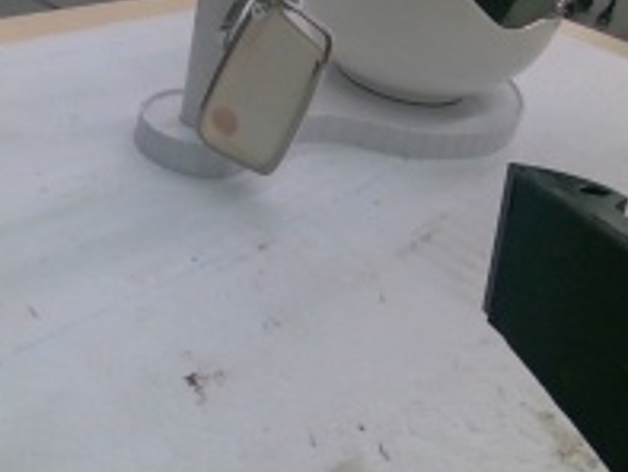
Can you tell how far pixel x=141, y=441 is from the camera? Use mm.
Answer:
191 mm
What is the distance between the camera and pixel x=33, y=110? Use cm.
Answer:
31.6 cm
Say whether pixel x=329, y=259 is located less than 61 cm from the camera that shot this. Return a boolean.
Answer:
true
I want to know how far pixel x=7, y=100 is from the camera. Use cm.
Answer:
31.7 cm
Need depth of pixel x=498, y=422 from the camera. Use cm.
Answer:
23.6 cm
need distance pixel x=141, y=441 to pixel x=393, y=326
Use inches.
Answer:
4.1 in
